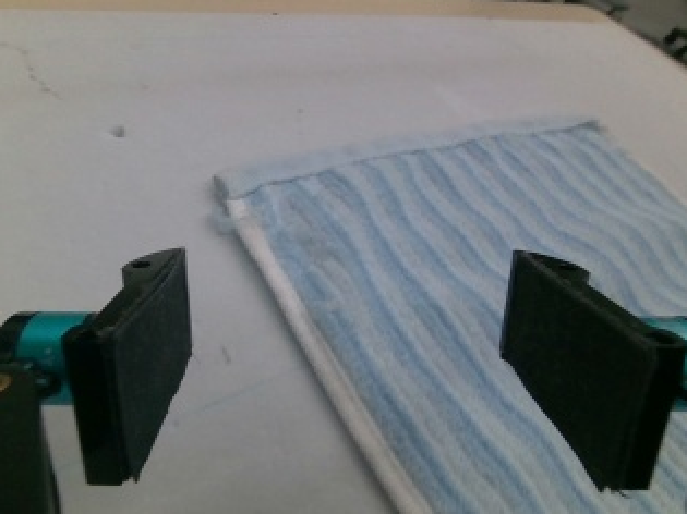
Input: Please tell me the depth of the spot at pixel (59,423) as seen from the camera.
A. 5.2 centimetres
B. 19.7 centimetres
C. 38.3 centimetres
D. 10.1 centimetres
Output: D
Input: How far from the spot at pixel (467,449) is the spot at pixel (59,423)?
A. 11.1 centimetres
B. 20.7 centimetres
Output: A
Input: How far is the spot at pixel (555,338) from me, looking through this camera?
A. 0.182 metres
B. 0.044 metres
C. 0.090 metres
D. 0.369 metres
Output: C
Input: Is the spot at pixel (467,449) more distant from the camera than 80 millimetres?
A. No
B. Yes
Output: B
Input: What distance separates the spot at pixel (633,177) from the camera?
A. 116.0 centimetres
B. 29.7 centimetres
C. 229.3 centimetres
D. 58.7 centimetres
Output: B
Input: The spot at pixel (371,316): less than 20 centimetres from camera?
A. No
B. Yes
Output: B
